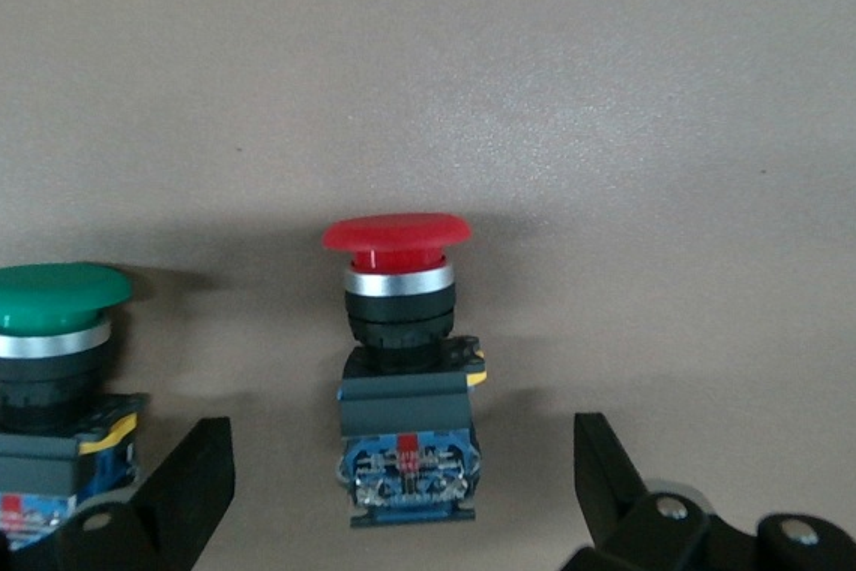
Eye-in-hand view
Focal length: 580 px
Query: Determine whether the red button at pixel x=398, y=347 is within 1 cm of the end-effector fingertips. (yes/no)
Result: no
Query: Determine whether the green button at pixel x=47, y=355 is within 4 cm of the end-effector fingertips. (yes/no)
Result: no
